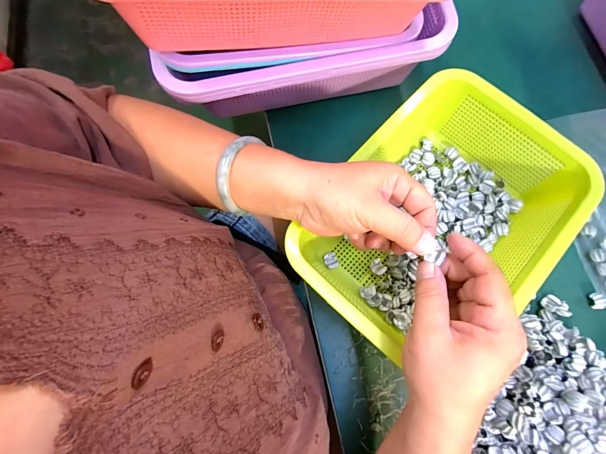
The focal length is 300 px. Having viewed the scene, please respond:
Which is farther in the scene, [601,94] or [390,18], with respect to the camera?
[601,94]

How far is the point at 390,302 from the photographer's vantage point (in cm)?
30.1

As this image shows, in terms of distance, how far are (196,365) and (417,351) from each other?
0.13 metres

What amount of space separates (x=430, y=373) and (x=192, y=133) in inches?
9.84

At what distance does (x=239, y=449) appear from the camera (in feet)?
0.53

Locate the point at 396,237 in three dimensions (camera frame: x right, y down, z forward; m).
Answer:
(0.065, 0.008, 0.200)

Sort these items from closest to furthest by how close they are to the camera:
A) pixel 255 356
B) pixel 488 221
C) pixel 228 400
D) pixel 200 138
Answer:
1. pixel 228 400
2. pixel 255 356
3. pixel 200 138
4. pixel 488 221

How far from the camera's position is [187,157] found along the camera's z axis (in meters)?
0.24

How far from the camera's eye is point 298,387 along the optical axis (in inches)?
8.83

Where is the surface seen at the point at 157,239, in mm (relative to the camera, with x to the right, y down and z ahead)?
(-89, 8, 185)

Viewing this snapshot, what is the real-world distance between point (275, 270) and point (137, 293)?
0.557 feet

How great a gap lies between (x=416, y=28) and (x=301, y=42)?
0.12 m

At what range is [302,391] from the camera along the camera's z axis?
22.5 cm

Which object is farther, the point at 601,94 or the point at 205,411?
the point at 601,94

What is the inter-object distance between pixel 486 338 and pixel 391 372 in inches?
6.01

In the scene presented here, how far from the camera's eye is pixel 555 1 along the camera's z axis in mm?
419

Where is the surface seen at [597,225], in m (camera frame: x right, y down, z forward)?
(0.334, -0.002, 0.322)

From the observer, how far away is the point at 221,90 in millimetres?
285

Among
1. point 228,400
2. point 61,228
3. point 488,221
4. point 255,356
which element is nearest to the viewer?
point 61,228

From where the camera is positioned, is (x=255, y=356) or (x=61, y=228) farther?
(x=255, y=356)

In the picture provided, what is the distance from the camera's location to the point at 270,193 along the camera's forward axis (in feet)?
0.75

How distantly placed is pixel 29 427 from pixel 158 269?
0.08 metres

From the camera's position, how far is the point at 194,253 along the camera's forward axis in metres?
0.20
